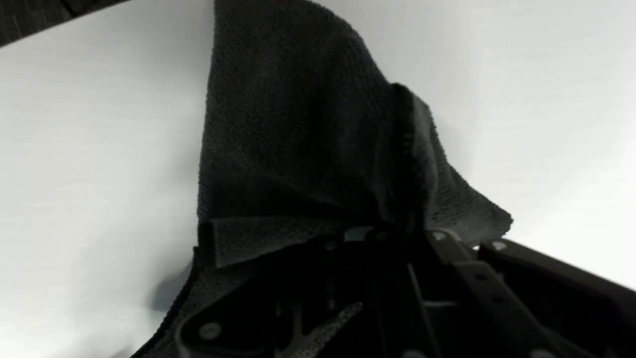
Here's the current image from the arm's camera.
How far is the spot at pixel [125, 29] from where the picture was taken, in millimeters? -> 184 mm.
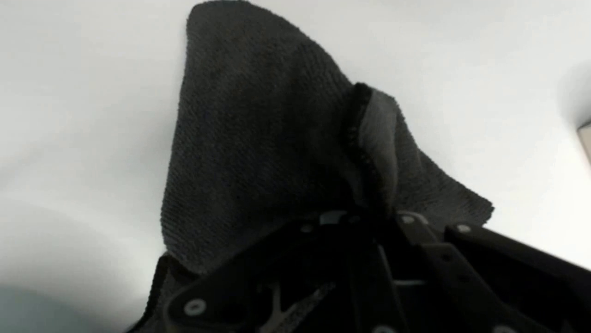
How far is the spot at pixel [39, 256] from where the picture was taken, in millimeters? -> 169 mm.
